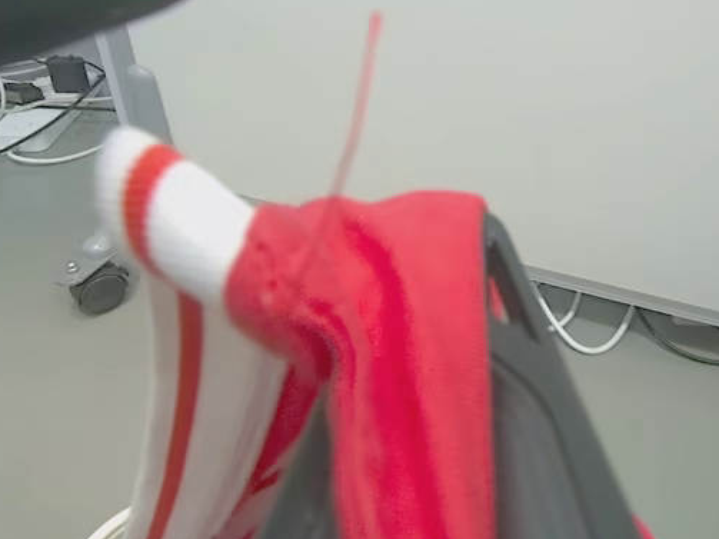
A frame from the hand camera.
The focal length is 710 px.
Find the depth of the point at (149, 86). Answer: Around 86.6cm
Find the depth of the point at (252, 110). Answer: Around 81.7cm
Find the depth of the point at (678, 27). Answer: Around 53.2cm
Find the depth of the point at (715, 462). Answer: Around 65.6cm
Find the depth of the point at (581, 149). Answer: Around 64.7cm
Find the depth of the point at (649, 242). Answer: Around 67.9cm
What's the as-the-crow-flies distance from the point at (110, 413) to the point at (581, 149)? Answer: Around 55.1cm
